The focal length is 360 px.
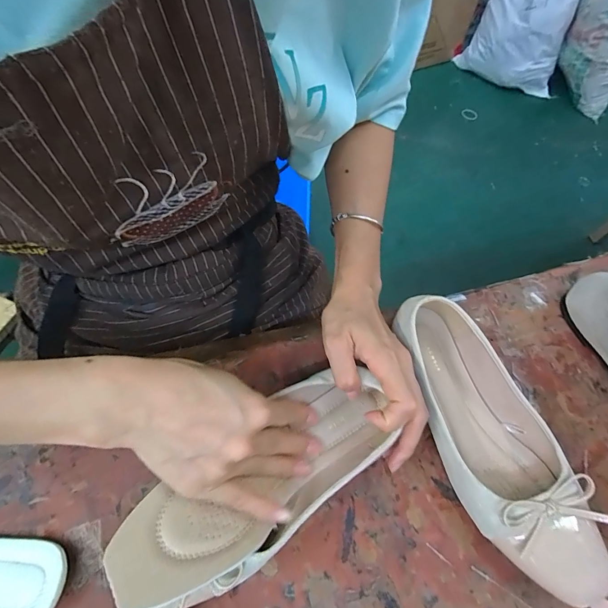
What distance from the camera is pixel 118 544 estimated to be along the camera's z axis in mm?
220

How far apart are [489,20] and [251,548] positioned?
2.215 m

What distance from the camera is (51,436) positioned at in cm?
21.1

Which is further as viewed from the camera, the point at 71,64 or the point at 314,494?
the point at 314,494

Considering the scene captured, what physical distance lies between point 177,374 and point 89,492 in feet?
0.494

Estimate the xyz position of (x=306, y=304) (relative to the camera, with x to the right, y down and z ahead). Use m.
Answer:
(0.003, 0.000, 0.430)

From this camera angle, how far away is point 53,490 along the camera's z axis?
296 millimetres

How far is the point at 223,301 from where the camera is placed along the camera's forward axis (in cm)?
36.4

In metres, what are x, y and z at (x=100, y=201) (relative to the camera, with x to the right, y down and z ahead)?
(-0.106, -0.054, 0.185)

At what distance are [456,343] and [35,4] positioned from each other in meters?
0.355

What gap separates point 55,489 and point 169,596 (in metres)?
0.151

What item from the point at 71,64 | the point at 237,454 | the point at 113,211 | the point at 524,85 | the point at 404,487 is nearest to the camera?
the point at 71,64

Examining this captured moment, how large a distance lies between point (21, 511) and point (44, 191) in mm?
267

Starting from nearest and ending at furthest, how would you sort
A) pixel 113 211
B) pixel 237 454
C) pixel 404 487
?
pixel 113 211 → pixel 237 454 → pixel 404 487

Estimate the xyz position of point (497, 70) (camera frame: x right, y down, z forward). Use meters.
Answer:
(0.939, -1.133, 1.661)

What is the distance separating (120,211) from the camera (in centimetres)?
20.8

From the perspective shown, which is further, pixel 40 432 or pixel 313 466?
pixel 313 466

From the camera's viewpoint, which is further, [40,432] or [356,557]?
[356,557]

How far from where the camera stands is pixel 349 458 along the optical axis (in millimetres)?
300

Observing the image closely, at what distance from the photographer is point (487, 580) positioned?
0.887 feet

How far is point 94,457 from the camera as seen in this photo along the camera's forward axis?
1.005ft

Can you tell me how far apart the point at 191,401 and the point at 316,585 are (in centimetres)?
17.0

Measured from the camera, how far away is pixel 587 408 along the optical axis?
327 millimetres
